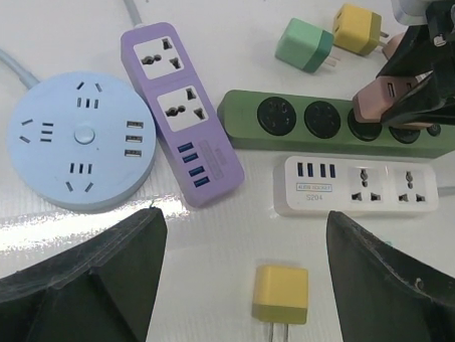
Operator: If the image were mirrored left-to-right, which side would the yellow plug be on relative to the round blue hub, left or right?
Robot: left
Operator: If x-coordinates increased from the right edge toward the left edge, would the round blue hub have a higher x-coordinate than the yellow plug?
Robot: yes
